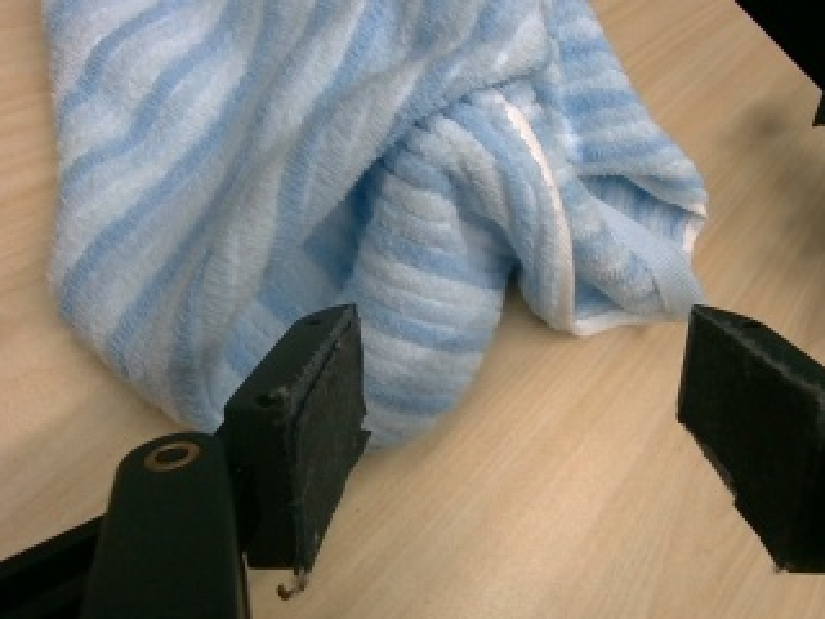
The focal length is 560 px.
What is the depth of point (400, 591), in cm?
14.9
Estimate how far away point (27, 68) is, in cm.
16.6
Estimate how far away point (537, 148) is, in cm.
14.1
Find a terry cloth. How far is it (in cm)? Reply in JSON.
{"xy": [380, 156], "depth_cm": 14.0}
